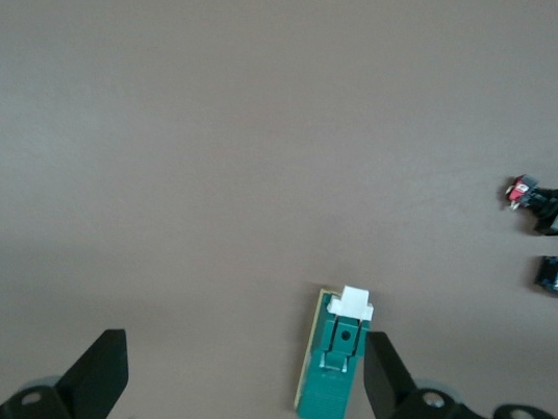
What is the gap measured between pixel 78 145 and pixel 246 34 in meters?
0.202

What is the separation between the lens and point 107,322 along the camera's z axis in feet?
1.290

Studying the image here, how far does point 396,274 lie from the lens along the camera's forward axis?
16.25 inches

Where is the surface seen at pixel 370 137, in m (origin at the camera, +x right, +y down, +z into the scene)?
(0.093, -0.074, 0.413)

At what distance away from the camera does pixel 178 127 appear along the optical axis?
40.1 cm

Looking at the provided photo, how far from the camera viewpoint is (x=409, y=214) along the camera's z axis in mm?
415

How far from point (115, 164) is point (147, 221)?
0.215ft

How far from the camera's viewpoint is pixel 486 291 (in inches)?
16.47

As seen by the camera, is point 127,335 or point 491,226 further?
point 491,226

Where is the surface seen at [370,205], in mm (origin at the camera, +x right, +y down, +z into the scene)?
(92, -4, 412)

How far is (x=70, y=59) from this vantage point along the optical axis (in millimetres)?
395

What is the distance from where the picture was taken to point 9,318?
38.7 cm

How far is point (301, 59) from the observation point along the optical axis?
1.346 feet

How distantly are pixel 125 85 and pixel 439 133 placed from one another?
1.065 ft

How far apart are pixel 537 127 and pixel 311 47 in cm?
25.2

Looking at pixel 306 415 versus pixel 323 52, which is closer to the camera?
pixel 306 415

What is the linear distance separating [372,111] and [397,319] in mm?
214

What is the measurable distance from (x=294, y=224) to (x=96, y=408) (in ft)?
0.967

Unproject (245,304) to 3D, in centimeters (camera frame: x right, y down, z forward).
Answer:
(-3.4, 9.4, 40.2)

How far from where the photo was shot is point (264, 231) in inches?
15.94
